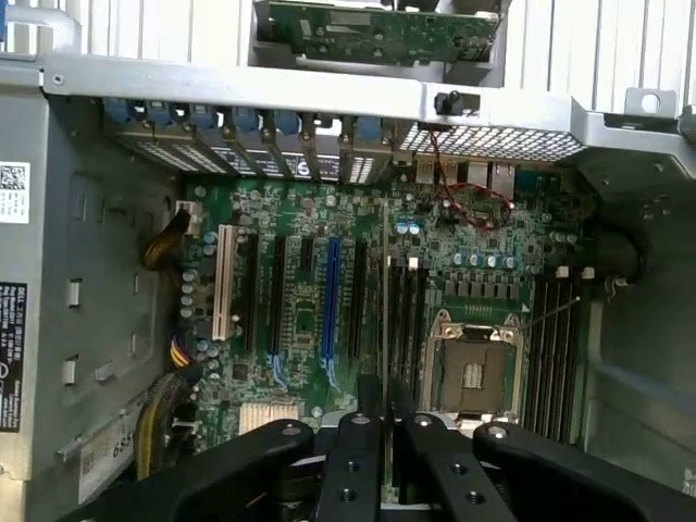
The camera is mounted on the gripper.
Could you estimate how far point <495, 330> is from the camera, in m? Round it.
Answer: Depth: 0.33m.
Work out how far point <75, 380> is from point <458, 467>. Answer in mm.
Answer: About 205mm apart.
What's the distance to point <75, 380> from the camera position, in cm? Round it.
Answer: 21cm from the camera.
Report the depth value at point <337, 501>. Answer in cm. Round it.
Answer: It's roughly 7cm from the lens.
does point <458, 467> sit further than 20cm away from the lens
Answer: No
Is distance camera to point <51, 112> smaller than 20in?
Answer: Yes
